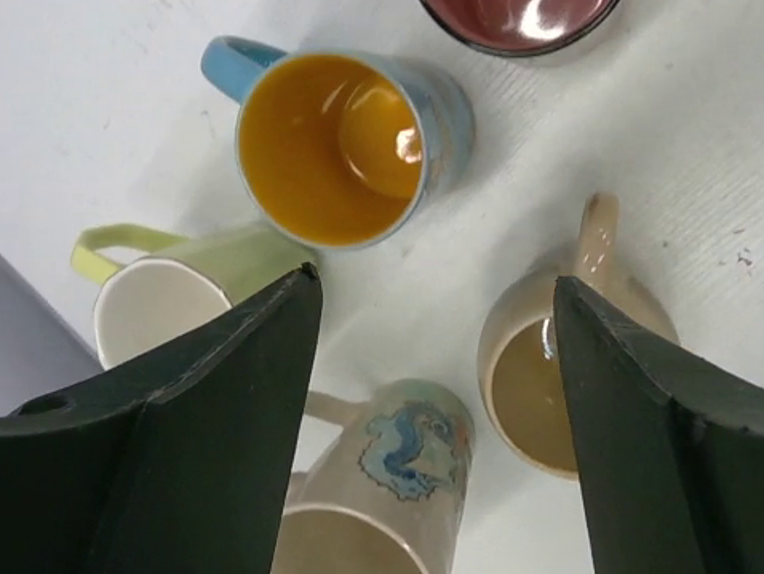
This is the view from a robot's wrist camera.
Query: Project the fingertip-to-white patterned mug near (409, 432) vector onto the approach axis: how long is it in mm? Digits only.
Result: 39
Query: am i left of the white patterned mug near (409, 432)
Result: no
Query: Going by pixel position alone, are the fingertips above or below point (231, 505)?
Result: above
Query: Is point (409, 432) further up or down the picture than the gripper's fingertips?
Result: down
